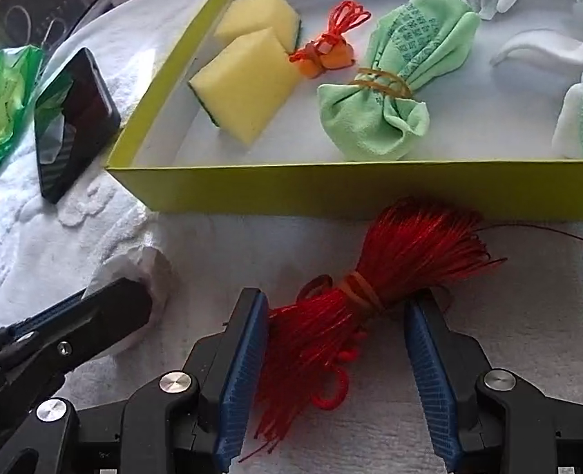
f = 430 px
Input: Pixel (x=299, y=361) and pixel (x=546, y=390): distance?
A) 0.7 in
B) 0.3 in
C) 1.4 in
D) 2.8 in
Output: D) 2.8 in
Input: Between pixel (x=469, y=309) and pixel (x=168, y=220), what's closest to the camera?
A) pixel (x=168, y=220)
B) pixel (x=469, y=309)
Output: B) pixel (x=469, y=309)
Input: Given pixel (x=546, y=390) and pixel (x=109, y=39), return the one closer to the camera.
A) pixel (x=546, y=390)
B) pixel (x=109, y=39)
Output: A) pixel (x=546, y=390)
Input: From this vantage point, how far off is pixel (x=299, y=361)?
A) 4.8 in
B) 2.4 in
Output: A) 4.8 in
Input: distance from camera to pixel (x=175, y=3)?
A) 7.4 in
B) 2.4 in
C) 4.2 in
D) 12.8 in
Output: D) 12.8 in
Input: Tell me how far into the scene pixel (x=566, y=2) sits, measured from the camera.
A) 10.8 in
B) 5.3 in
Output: B) 5.3 in
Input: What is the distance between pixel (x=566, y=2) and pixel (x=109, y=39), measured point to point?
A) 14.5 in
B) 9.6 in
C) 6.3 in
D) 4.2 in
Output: A) 14.5 in
